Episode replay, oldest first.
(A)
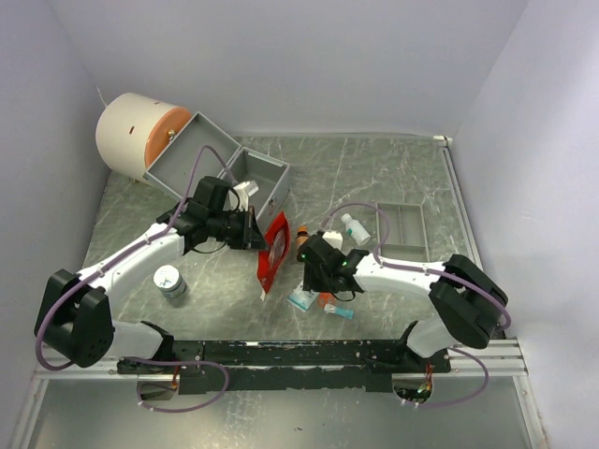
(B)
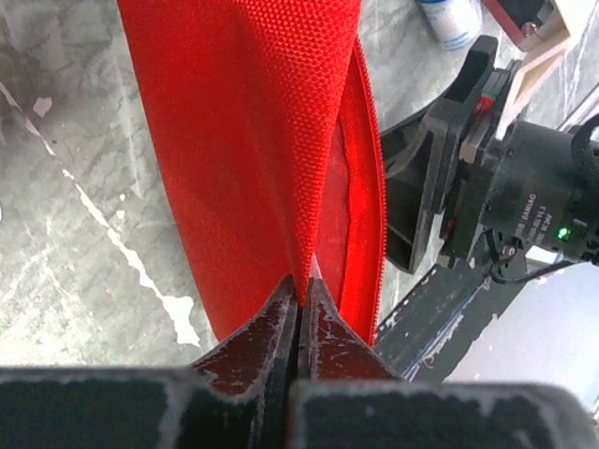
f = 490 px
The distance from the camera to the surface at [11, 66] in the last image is 21.0 centimeters.
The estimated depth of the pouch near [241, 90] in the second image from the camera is 13.2 centimeters.
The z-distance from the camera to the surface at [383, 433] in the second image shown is 3.2 centimeters.
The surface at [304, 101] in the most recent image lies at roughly 10.8 centimeters from the camera.
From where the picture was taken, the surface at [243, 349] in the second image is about 9.0 centimeters away.
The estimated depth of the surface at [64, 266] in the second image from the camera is 23.8 centimeters.
